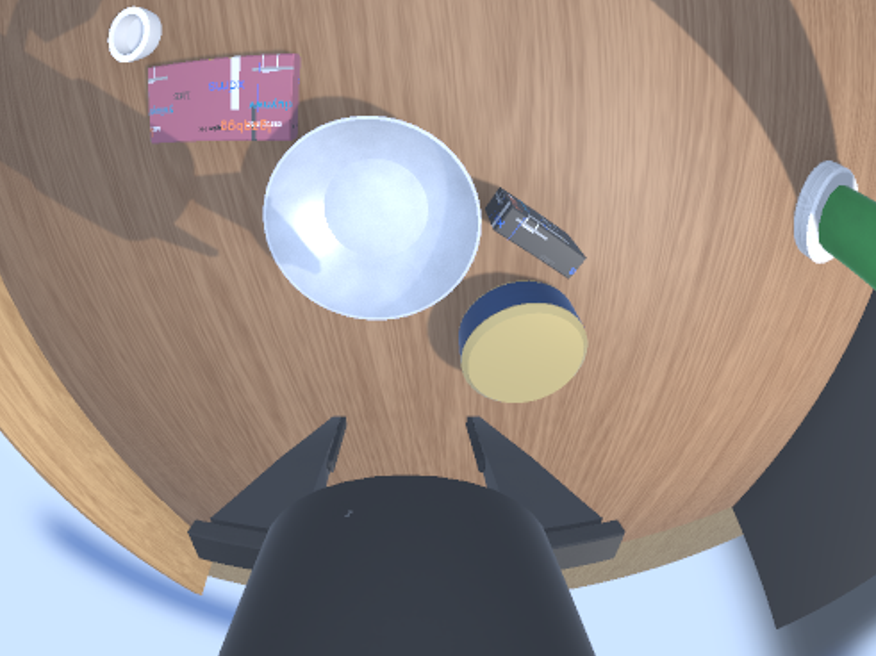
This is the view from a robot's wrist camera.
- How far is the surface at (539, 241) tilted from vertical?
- roughly 89°
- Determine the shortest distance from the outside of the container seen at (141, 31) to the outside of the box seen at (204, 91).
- roughly 1 centimetre
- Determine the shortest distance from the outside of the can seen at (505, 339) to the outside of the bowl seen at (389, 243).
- roughly 3 centimetres
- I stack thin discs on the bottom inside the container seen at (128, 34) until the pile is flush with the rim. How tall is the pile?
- roughly 1 centimetre
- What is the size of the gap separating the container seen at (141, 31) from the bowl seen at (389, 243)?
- roughly 12 centimetres
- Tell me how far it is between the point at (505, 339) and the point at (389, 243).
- roughly 9 centimetres
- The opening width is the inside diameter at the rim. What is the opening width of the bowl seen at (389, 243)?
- roughly 11 centimetres
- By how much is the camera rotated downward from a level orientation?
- roughly 53°
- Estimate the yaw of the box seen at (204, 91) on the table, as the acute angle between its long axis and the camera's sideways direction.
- roughly 8°
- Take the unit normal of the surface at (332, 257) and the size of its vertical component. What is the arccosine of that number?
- roughly 34°
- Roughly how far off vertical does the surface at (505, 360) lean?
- roughly 90°
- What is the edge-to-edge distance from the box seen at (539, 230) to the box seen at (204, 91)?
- roughly 12 centimetres
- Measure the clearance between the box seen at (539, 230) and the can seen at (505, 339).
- roughly 2 centimetres
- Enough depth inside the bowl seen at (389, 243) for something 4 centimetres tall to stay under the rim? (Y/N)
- N
